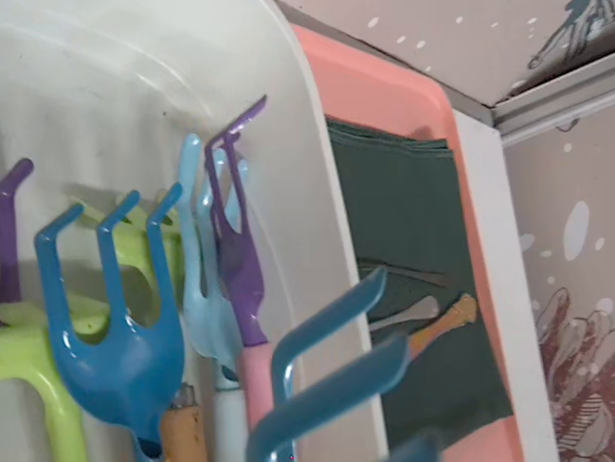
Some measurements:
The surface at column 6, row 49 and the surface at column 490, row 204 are 523 mm apart.
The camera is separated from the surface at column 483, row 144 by 723 mm.
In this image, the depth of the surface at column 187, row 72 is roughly 366 mm.
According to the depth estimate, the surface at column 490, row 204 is 701 mm from the camera.
